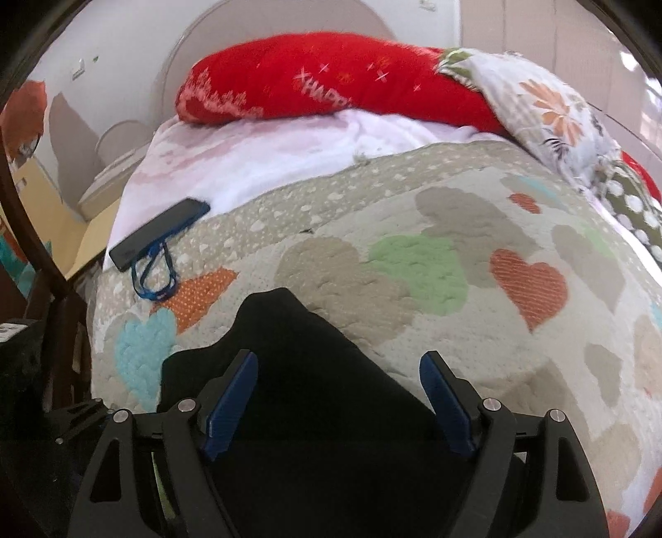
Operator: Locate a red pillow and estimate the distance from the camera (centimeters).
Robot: (x=323, y=78), 43.5 centimeters
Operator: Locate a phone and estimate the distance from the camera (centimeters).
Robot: (x=159, y=233), 26.9 centimeters
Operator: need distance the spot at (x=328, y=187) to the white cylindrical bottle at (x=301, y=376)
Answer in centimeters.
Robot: white cylindrical bottle not visible
